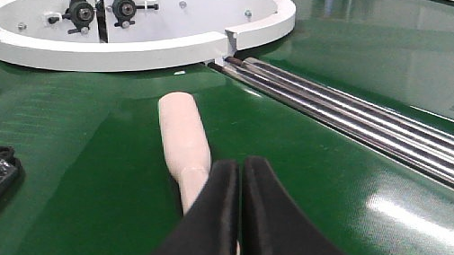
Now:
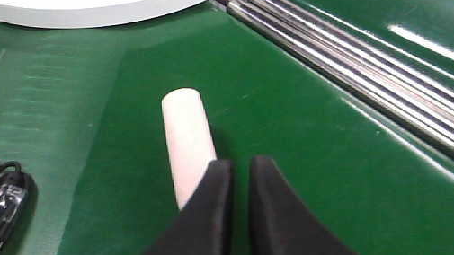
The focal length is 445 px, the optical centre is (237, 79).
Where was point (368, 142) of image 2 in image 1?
[349, 158]
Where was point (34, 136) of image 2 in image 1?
[29, 139]
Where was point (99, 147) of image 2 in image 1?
[91, 149]
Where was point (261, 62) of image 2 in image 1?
[251, 103]
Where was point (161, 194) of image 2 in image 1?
[147, 183]
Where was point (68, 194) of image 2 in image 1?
[55, 179]
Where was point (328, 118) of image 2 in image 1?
[312, 141]
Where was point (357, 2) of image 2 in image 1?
[339, 72]
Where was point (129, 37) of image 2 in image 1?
[131, 80]
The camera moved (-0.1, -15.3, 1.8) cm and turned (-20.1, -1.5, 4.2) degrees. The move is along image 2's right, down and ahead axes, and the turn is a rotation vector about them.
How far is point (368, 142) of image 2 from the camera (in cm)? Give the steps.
Same point in image 1: (349, 158)
Lens distortion: small
With the camera's turn undone = (349, 158) rotated by (20.1, 1.5, -4.2) degrees = (362, -9)
Shift in y = -9 - 142 = -151 px
Pixels from centre = -9 - 79 = -88 px
Depth = (focal length * move down - pixels from centre * move ahead) / shift = (445 * (-15.3) - (-88) * 1.8) / (-151) = (-6808.5 - (-158.4)) / (-151) = -6650.1 / (-151) = 44.0 cm
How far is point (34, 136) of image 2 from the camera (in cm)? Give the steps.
Same point in image 1: (29, 139)
Lens distortion: small
With the camera's turn undone = (29, 139) rotated by (20.1, 1.5, -4.2) degrees = (41, -4)
Shift in y = -4 - 136 = -140 px
Pixels from centre = -4 - 79 = -83 px
Depth = (focal length * move down - pixels from centre * move ahead) / shift = (445 * (-15.3) - (-83) * 1.8) / (-140) = (-6808.5 - (-149.4)) / (-140) = -6659.1 / (-140) = 47.6 cm
